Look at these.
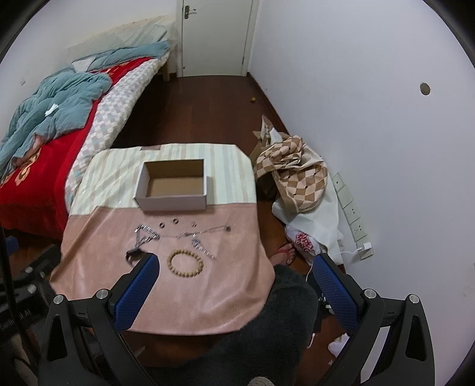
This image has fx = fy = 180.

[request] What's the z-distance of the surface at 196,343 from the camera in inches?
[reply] 25.2 in
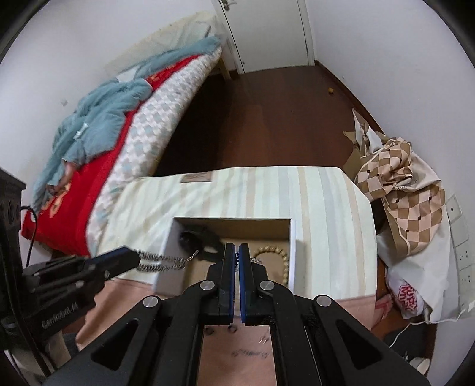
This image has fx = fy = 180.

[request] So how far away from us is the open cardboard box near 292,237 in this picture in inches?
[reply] 8.0 in
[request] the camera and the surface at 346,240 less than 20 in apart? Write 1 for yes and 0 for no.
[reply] 1
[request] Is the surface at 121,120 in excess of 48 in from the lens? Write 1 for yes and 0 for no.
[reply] 0
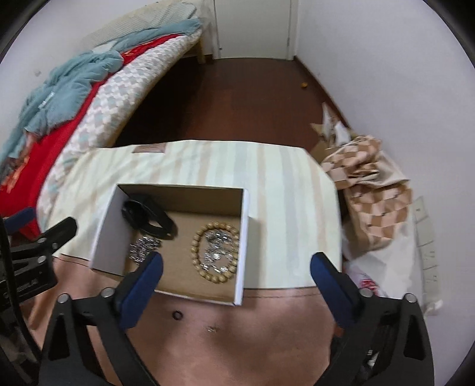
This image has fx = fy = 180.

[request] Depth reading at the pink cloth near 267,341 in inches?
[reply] 7.0 in
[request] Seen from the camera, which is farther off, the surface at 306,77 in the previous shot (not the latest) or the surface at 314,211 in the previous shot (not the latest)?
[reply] The surface at 306,77 in the previous shot (not the latest)
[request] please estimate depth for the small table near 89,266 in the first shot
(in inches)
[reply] 13.5 in
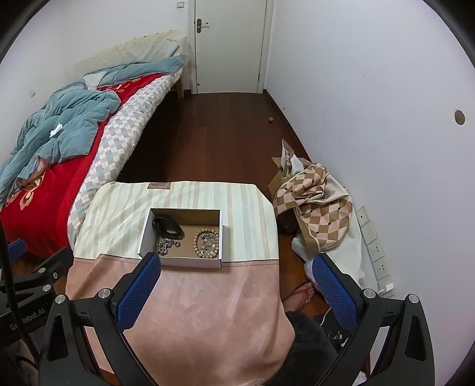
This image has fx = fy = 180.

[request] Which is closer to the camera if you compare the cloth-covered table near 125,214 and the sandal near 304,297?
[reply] The cloth-covered table
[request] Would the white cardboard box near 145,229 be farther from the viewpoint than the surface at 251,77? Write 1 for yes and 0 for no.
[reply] 0
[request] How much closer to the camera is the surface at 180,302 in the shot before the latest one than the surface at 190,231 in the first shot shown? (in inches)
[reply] 9.5 in
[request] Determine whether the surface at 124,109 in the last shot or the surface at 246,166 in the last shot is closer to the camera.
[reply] The surface at 124,109 in the last shot
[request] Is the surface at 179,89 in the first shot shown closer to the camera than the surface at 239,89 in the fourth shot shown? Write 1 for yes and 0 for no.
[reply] 1
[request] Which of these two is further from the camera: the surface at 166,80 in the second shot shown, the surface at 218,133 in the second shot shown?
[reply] The surface at 218,133 in the second shot shown
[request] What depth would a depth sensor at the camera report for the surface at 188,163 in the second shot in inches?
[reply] 44.3 in
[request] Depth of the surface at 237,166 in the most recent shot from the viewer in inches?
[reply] 49.8 in
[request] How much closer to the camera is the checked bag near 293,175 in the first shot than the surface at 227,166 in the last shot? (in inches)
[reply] 13.6 in
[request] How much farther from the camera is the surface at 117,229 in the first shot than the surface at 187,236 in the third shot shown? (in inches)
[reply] 6.5 in
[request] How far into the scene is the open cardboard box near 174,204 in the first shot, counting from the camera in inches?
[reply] 17.5 in
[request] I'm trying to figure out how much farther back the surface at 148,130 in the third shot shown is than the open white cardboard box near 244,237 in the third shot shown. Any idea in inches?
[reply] 34.2 in
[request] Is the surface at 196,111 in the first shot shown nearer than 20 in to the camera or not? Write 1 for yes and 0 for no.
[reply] 0
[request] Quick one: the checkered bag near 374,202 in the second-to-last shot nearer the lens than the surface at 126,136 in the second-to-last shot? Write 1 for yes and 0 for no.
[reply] 1
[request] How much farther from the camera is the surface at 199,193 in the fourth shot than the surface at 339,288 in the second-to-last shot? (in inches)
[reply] 18.1 in
